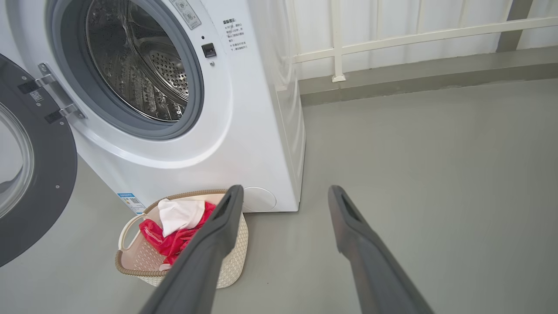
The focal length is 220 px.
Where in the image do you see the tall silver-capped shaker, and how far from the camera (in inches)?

no tall silver-capped shaker in this image

Depth to the spot at (254, 265), please. (Unit: inches) Number only.

22.6

Compute the norm of the vector from the spot at (471, 78) to the white railing located at (392, 42). (Unit: inches) Number only.

17.4

